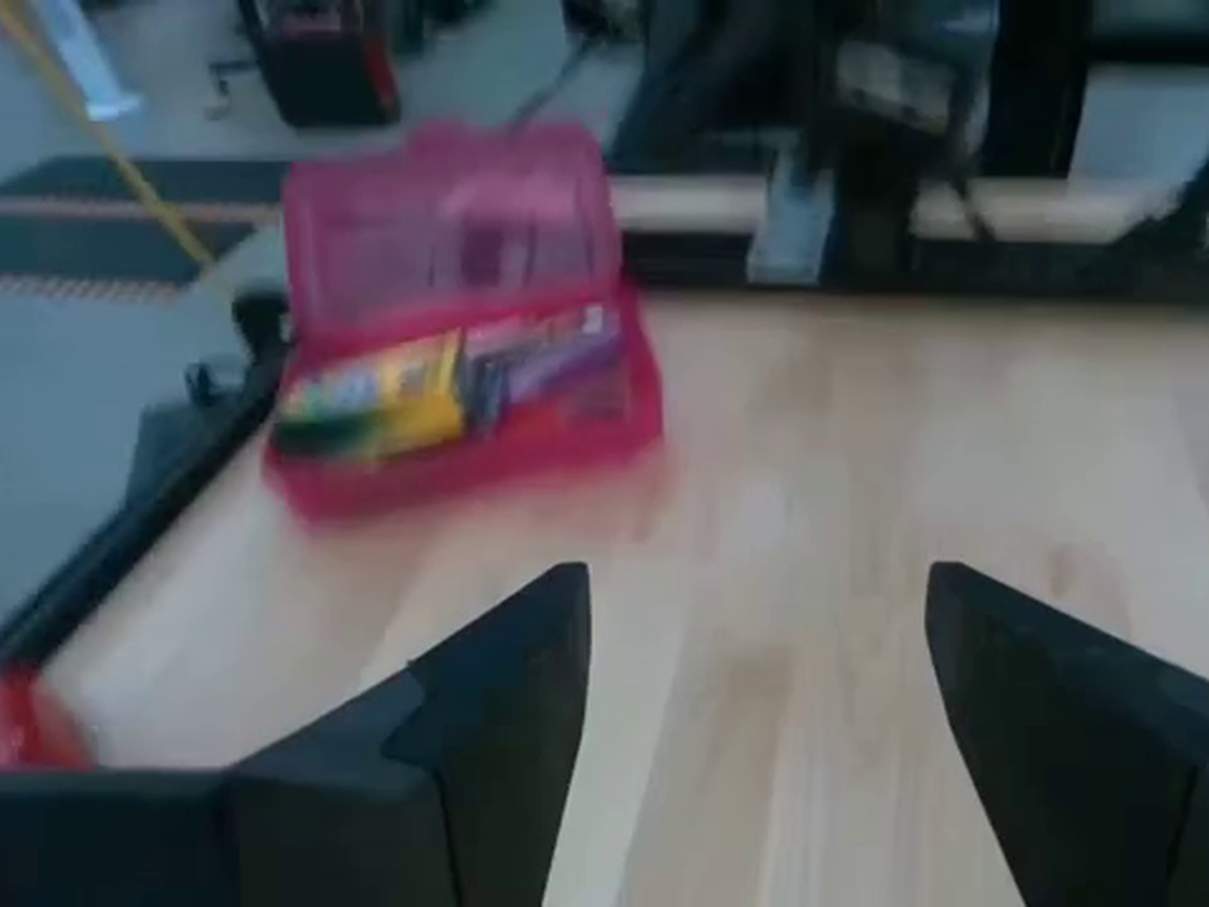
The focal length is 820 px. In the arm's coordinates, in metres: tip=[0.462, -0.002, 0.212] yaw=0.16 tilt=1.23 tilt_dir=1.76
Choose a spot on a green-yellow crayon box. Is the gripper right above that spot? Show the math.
Green-yellow crayon box: at (384, 406)
Spot straight below the gripper: below the picture
Offset right in the picture: about -0.188 m
Offset up in the picture: about 0.285 m
Picture right, in the arm's axes = (cos(yaw), sin(yaw)) = (cos(0.16), sin(0.16)) = (0.987, 0.159)
Picture up, in the arm's axes = (-sin(yaw), cos(yaw)) = (-0.159, 0.987)
Move = offset right * picture right + offset up * picture up = -0.188 * (0.987, 0.159) + 0.285 * (-0.159, 0.987) = (-0.231, 0.251) m
Target = tip + move = (0.462, -0.002) + (-0.231, 0.251) = (0.231, 0.249) m
Distance to move = sqrt((-0.231)^2 + 0.251^2) = 0.341 m
Lined up (within 0.02 m)? 0.341 >= 0.02, so no
